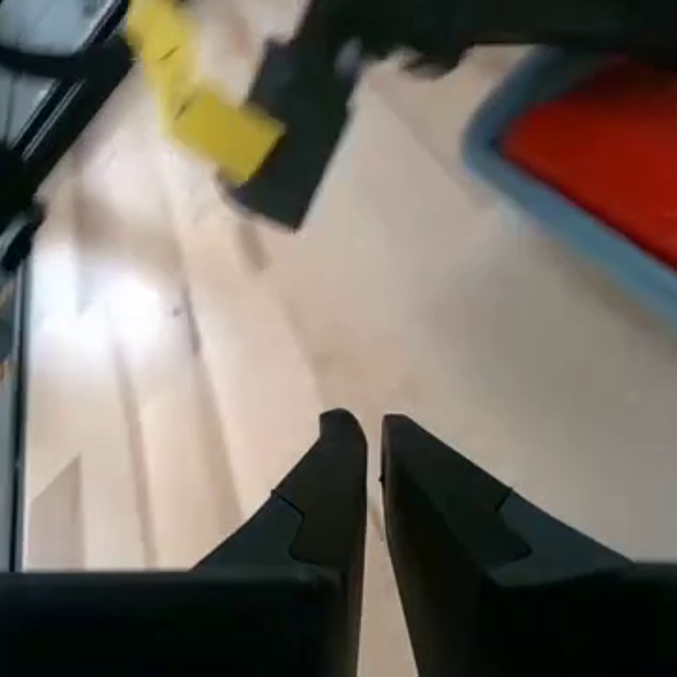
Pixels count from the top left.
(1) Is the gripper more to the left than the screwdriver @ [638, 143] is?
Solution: yes
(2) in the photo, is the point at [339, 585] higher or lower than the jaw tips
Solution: lower
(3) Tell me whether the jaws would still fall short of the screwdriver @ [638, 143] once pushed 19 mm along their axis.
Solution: yes
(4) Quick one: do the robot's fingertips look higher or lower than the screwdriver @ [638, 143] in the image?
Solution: lower
